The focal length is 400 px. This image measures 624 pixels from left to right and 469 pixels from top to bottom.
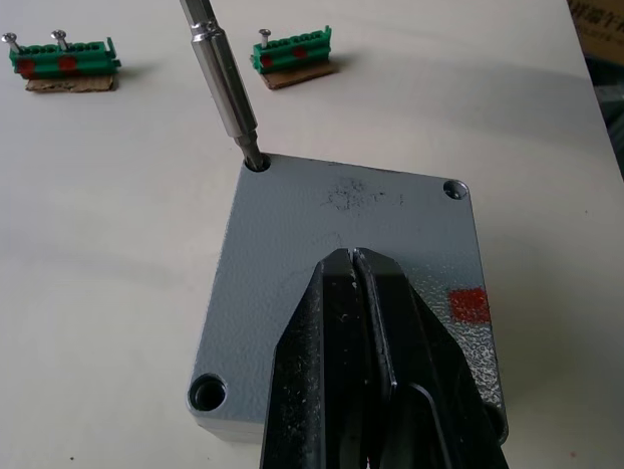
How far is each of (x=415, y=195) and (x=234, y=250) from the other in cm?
5.8

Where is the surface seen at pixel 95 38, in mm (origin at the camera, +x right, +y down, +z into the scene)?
(-130, -118, 234)

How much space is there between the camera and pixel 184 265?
161mm

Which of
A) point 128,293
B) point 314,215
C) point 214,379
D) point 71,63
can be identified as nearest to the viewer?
point 214,379

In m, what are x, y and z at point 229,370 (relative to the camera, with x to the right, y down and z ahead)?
(-0.019, 0.031, 0.090)

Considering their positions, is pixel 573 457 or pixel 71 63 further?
pixel 71 63

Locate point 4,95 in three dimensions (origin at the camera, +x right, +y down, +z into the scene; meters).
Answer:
(-0.160, -0.072, 0.203)

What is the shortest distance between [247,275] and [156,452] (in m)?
0.071

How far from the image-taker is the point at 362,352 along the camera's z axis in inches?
2.47

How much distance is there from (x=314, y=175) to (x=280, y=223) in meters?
0.020

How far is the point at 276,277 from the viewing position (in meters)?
0.103

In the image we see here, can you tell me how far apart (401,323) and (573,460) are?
0.119 m

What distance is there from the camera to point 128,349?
5.57 inches

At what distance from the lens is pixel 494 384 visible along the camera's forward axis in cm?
8.9

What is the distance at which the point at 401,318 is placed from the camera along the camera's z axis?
69mm

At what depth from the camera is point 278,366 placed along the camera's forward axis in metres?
0.067

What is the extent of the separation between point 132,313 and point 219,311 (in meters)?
0.069

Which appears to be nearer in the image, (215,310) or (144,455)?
(215,310)

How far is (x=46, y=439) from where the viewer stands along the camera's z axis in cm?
12.4

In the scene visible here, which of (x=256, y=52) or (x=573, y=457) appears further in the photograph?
(x=256, y=52)

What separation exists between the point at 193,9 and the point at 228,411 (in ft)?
0.281

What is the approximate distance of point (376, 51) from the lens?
0.835ft

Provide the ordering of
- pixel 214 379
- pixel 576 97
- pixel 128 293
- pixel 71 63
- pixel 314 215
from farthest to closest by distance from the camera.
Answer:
pixel 576 97
pixel 71 63
pixel 128 293
pixel 314 215
pixel 214 379
